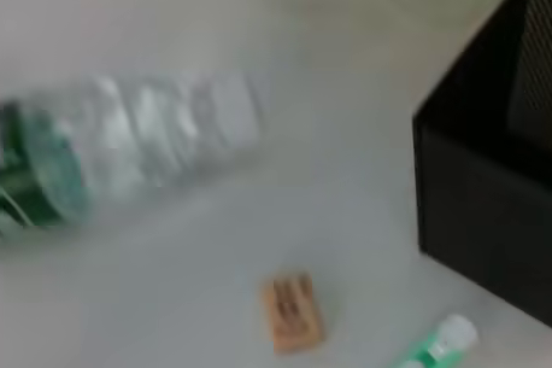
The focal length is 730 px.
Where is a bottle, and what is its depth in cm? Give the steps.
Pixel: (72, 153)
Endpoints: (71, 85), (102, 214)
Span in pixels = √((102 - 71)² + (214 - 85)²) = 133 px
Real span ≈ 6.1 cm
Distance from the camera = focal length · real span / span in pixels = 730 · 6.1 / 133 = 33.5 cm
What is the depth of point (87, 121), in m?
0.320
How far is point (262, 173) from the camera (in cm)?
35.1
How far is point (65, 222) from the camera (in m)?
0.356
